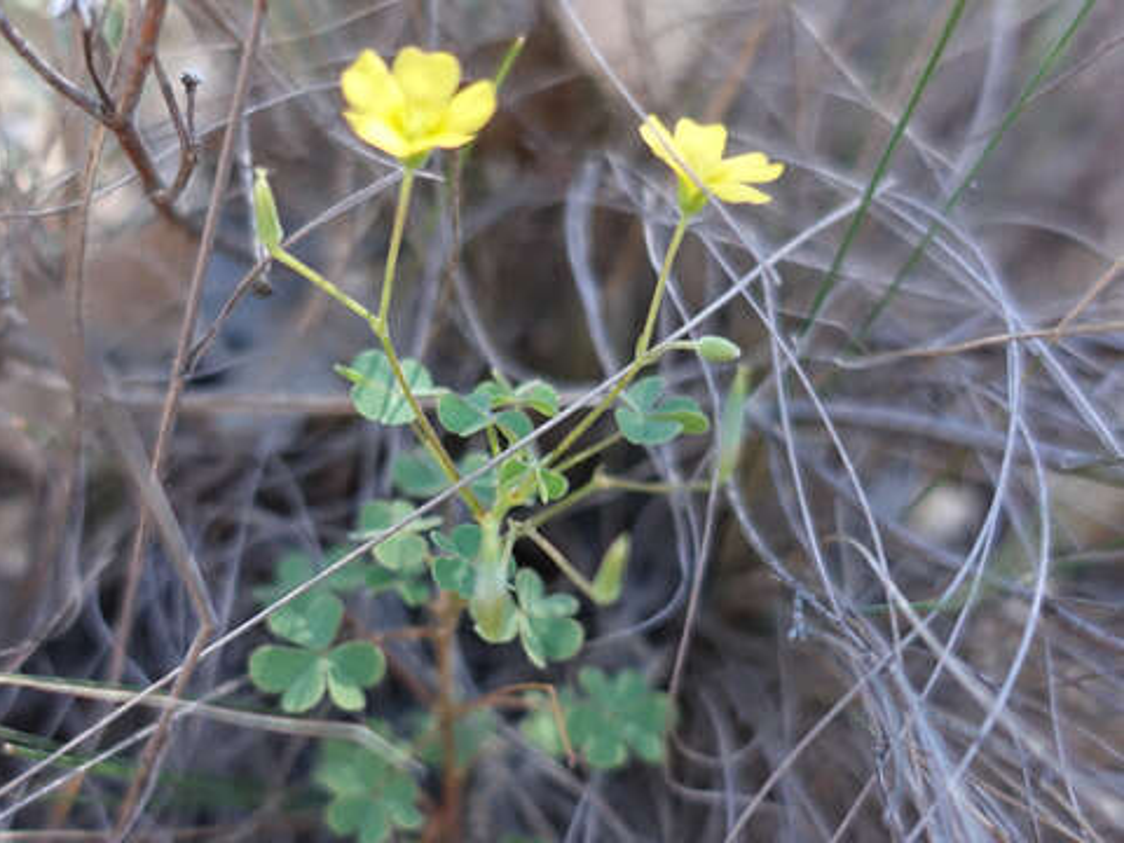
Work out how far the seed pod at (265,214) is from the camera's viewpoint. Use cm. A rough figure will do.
10cm
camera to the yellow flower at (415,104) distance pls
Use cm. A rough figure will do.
10cm
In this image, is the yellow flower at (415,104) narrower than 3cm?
yes
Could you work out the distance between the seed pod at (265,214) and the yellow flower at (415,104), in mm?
16mm
